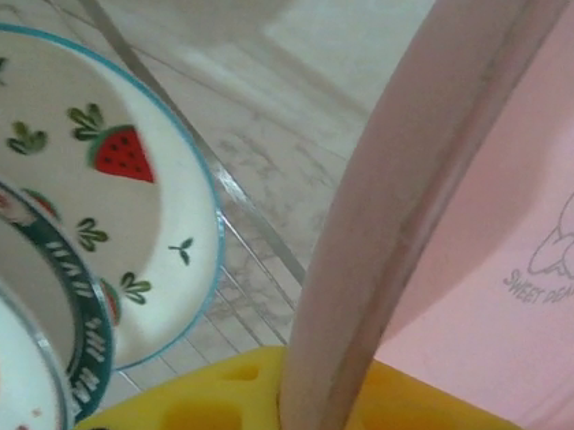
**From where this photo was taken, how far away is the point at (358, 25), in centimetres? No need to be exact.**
about 53 centimetres

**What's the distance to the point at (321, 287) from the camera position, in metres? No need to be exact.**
about 0.07 metres

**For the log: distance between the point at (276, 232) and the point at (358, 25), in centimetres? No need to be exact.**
about 25 centimetres

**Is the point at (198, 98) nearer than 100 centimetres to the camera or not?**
yes

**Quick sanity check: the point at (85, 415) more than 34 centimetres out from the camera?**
no

